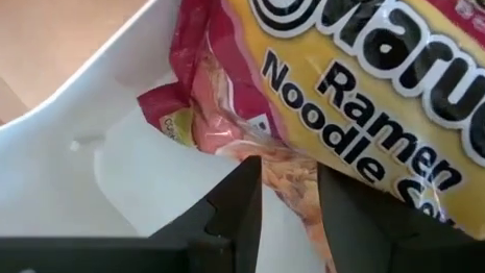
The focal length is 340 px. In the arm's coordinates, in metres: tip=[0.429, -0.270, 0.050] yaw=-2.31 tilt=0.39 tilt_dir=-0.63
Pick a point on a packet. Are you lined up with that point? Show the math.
Packet: at (353, 68)
Where the gripper would land: (289, 158)
Gap right in the picture: about 0.010 m
Gap up in the picture: about 0.027 m
Picture right, in the arm's axes = (cos(yaw), sin(yaw)) = (cos(-2.31), sin(-2.31)) = (-0.674, -0.739)
Picture up, in the arm's axes = (-sin(yaw), cos(yaw)) = (0.739, -0.674)
Move = gap right * picture right + gap up * picture up = 0.010 * (-0.674, -0.739) + 0.027 * (0.739, -0.674) = (0.013, -0.026) m
New position = tip + move = (0.429, -0.270) + (0.013, -0.026) = (0.442, -0.296) m
Distance to move = sqrt(0.013^2 + (-0.026)^2) = 0.029 m
Lined up (within 0.02 m)? 0.029 >= 0.02, so no
